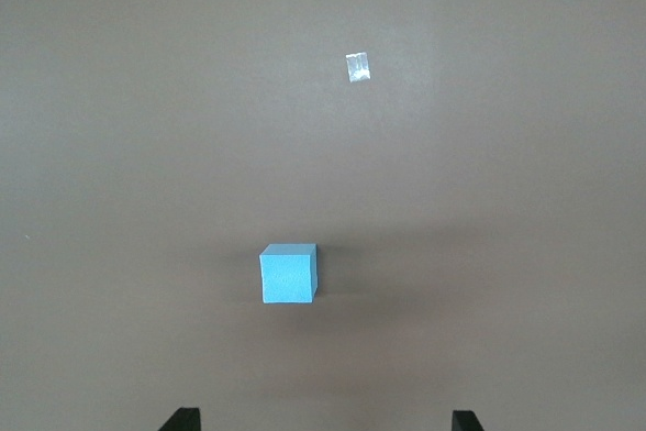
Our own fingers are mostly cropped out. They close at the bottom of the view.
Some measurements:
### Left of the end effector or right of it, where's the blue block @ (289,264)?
left

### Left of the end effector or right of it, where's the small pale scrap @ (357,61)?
right

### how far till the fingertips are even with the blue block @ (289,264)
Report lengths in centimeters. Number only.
34.9

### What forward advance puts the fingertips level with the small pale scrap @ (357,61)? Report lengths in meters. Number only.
0.351

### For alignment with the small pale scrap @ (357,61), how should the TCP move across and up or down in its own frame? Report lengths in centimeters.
1.3 to the right and 26.0 up

